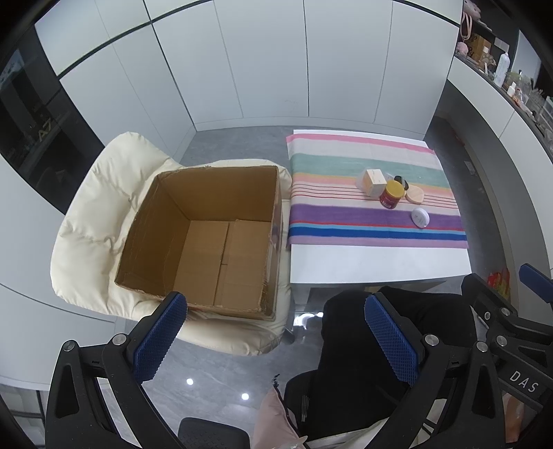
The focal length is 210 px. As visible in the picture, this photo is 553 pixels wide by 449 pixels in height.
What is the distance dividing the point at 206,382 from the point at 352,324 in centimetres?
77.5

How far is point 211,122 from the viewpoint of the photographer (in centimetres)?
141.0

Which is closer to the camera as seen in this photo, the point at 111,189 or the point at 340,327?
the point at 340,327

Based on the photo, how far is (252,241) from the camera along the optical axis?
0.564 metres

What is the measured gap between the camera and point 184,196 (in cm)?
50.4

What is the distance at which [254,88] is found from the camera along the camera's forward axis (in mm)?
1126

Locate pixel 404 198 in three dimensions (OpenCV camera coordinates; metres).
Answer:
(0.379, -0.105, 0.537)

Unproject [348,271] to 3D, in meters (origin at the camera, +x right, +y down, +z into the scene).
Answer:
(0.169, 0.087, 0.471)

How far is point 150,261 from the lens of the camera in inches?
17.38

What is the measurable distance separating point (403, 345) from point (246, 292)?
1.535 feet

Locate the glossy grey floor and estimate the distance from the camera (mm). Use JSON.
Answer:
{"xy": [221, 387], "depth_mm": 737}

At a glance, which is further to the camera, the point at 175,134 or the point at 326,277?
the point at 175,134

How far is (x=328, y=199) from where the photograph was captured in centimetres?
55.6

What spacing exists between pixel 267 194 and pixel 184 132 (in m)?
1.271

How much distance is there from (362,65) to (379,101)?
0.287m

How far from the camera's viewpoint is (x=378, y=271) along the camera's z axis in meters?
0.462

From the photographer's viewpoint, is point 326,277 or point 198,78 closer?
point 326,277

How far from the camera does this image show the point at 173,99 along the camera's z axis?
1.108 meters
